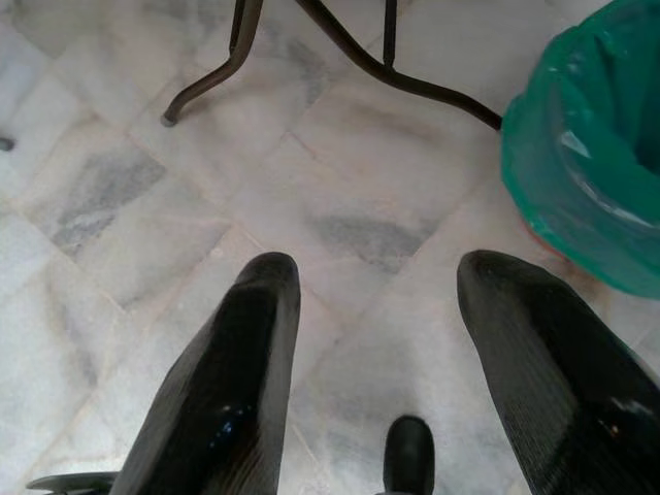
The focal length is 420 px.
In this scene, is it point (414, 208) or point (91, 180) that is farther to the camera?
point (91, 180)

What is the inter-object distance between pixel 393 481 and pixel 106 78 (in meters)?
0.927

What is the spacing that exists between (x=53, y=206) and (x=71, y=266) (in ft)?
0.459

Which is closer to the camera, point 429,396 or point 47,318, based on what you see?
point 429,396

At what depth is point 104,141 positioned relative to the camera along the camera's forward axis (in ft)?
2.776

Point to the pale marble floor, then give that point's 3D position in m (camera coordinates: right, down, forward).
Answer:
(125, 207), at (-0.390, -0.069, 0.799)

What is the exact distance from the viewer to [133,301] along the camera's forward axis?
2.453 feet

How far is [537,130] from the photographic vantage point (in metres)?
0.428

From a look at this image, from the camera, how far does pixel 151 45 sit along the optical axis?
878 millimetres

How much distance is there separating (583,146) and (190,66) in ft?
2.444

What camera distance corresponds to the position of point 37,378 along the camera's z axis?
75.1cm

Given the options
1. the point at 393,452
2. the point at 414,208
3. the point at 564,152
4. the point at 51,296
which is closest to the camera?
the point at 564,152

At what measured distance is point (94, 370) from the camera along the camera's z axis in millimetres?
732

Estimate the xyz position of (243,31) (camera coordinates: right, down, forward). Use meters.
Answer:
(-0.116, -0.289, 0.566)

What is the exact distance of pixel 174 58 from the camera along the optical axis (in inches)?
33.89

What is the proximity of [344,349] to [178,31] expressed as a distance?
731mm

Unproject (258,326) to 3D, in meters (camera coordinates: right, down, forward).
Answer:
(-0.011, 0.013, 0.065)

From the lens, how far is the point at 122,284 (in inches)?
29.94
